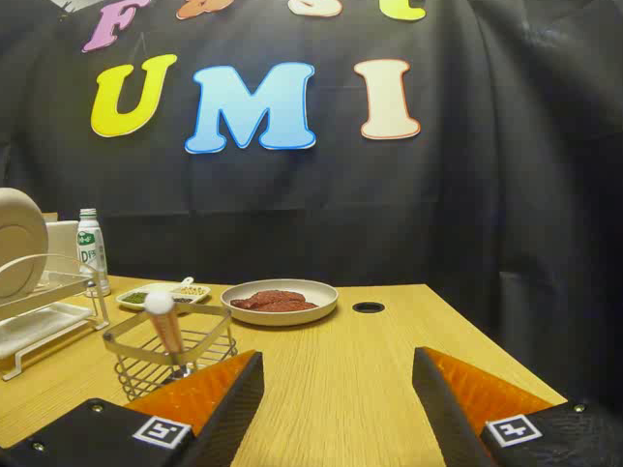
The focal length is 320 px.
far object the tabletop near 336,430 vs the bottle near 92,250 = bottle
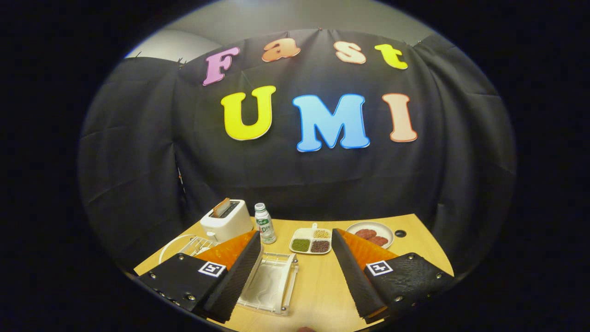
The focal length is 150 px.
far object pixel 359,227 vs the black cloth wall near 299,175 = black cloth wall near 299,175
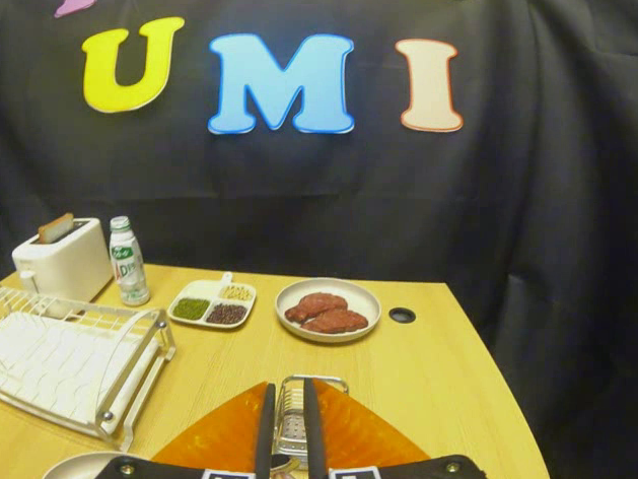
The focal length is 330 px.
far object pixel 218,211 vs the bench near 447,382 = pixel 218,211
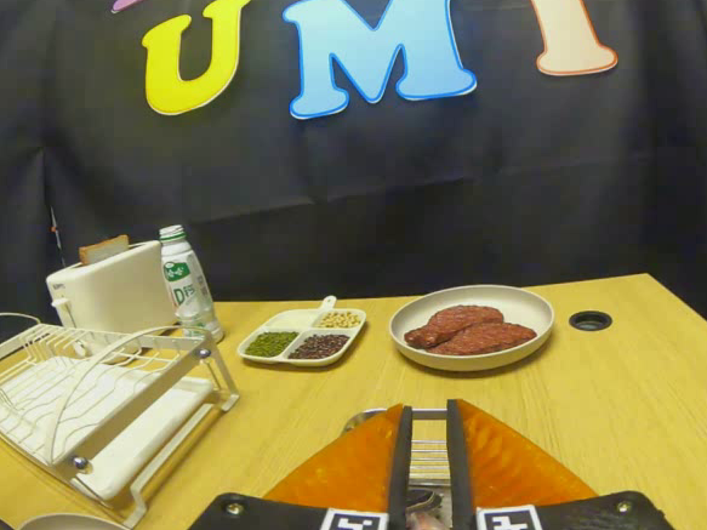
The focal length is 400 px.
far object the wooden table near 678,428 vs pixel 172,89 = pixel 172,89
